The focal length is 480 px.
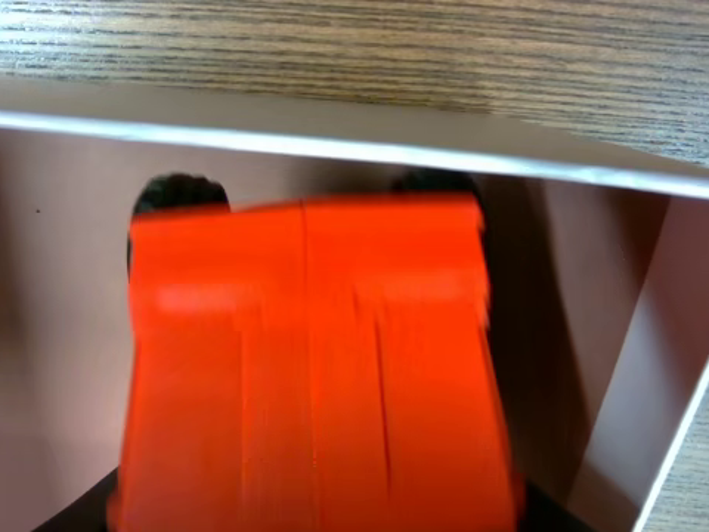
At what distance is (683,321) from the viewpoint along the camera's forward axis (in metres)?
0.060

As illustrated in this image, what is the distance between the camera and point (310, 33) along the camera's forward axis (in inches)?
5.01

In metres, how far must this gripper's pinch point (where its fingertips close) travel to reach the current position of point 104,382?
0.109

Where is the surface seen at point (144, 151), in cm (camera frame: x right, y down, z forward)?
(-6.2, -3.4, 13.6)

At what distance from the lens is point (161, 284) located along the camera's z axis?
67 mm

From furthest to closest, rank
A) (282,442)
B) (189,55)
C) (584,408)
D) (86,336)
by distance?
(86,336) → (189,55) → (584,408) → (282,442)

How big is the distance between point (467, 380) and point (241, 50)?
0.107m

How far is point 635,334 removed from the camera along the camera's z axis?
0.227ft

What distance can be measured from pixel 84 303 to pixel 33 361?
0.106ft

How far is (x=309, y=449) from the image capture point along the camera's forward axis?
6.1 cm

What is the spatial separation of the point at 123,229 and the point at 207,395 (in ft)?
0.334

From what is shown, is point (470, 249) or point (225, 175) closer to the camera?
point (470, 249)

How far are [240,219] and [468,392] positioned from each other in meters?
0.041

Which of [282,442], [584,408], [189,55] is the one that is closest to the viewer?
[282,442]

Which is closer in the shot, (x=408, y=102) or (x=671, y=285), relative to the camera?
(x=671, y=285)

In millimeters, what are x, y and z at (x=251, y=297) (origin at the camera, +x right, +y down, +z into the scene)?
(-14, 4, 66)

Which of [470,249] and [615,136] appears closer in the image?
[470,249]

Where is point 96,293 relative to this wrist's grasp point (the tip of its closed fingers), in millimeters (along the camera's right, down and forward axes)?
(-79, -26, 58)

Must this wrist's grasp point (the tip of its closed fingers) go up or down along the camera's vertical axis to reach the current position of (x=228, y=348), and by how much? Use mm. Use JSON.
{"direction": "up", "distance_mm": 23}

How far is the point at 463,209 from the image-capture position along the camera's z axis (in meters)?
0.073

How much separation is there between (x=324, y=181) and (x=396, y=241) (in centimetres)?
7.5

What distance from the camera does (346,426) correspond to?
2.46 inches

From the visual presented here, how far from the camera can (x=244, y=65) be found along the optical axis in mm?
130

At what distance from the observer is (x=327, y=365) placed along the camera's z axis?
64mm

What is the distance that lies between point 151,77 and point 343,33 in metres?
0.055

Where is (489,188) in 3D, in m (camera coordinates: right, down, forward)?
(0.038, -0.022, 0.137)

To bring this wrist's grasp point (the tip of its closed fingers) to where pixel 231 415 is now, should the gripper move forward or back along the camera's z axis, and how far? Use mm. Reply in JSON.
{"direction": "back", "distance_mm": 33}
